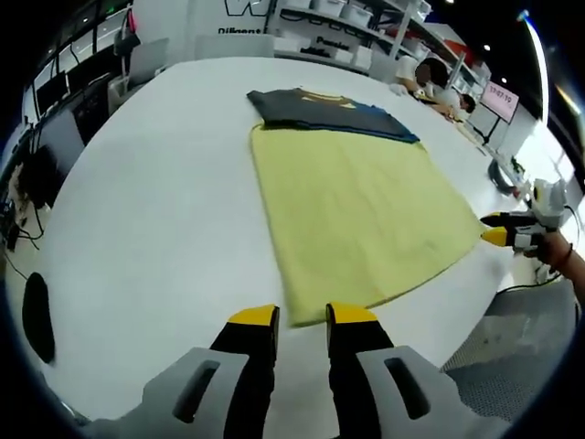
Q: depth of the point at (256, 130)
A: 242 millimetres.
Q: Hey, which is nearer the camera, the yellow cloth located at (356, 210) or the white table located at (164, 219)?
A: The white table.
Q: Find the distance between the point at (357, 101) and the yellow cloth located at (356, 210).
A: 395 millimetres.
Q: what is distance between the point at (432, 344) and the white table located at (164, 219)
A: 269 millimetres.
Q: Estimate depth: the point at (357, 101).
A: 427 millimetres.
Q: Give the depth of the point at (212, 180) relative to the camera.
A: 179 millimetres.
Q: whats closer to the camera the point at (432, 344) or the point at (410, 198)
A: The point at (432, 344).
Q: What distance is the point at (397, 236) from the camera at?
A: 181 millimetres.
